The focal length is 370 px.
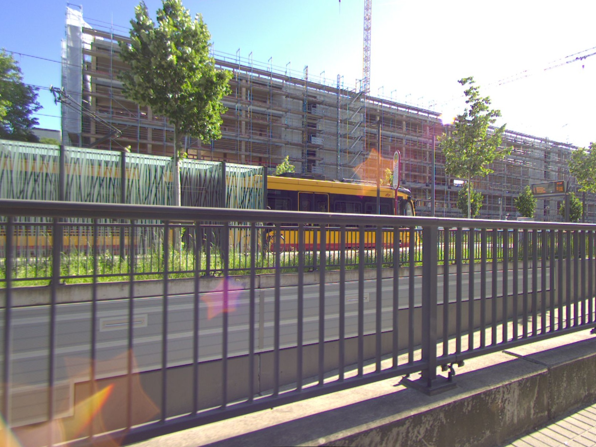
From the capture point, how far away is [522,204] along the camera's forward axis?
4001 cm

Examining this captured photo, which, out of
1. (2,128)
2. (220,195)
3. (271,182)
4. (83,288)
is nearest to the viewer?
(83,288)

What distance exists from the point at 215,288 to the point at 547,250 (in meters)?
5.88

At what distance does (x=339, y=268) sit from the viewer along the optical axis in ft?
28.8

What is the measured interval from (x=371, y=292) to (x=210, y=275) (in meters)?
4.05

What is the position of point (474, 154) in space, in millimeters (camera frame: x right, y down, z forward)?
(6514, -2458, 13231)

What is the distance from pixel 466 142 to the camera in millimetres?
12967

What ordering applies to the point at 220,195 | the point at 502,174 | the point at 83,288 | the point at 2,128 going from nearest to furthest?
the point at 83,288
the point at 220,195
the point at 2,128
the point at 502,174

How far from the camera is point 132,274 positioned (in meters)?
7.26

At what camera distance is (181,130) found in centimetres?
842

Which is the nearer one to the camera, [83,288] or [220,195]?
[83,288]

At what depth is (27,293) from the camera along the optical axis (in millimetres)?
5944

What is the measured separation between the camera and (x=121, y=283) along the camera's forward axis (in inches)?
257

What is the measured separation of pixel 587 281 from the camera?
3.17 m

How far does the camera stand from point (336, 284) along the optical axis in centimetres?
856

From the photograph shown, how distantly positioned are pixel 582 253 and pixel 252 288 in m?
5.69

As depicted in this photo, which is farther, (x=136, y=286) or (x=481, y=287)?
(x=481, y=287)

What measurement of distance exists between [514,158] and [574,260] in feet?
278

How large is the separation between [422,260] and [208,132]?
25.1 ft

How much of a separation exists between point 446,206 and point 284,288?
61.9 m

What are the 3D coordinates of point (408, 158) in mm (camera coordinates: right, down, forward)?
(17811, -10164, 58490)

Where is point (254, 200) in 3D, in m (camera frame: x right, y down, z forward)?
(-1.22, -0.62, 10.47)

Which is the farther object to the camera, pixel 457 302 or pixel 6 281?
pixel 457 302
